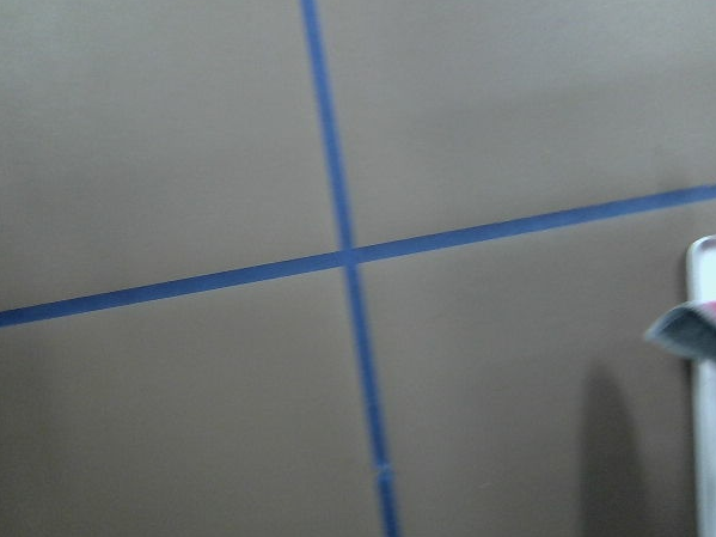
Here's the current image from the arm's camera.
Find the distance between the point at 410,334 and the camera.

34.7 centimeters, roughly.

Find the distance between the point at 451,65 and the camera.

35.1 centimeters, roughly.

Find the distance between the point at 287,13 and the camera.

35.2 centimeters, roughly.

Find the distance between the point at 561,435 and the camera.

34.5 centimeters, roughly.

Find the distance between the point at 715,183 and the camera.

34.9 centimeters, roughly.

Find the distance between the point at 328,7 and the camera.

35.2 centimeters, roughly.

